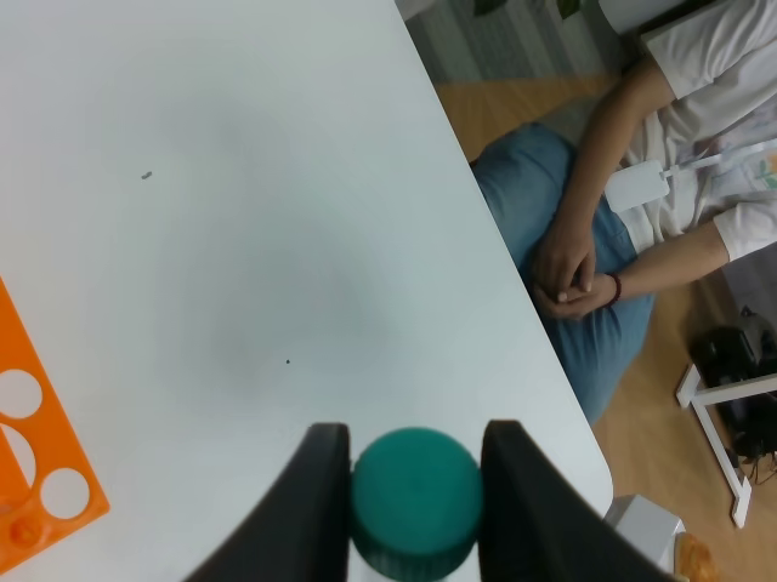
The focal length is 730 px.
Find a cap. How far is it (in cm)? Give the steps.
Pixel: (415, 497)
Edge pixels: (351, 505), (482, 505)
Apparent span = 482 − 351 = 131 px
Actual span ≈ 1.9 cm
Depth = focal length × actual span / apparent span = 730 × 1.9 / 131 = 10.6 cm
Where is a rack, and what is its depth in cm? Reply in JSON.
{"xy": [37, 486], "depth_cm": 22.5}
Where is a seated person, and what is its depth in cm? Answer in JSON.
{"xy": [607, 243], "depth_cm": 108.7}
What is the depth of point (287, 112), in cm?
45.3
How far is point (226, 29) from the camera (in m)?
0.435
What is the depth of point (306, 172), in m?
0.449
